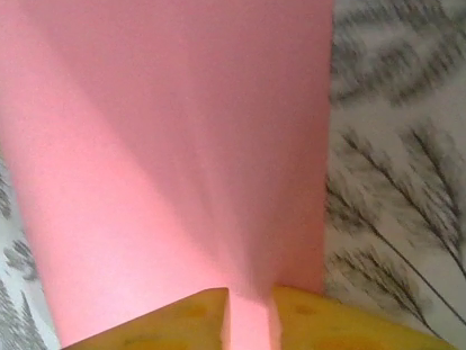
In the wrist view, the vertical jog that puts the tool tip in line with the paper seen at 153,73 is 47 mm up.
In this image, the paper seen at 153,73 sits on the gripper's left.
The axial distance from the jaws to the paper seen at 153,73 is 14 mm.
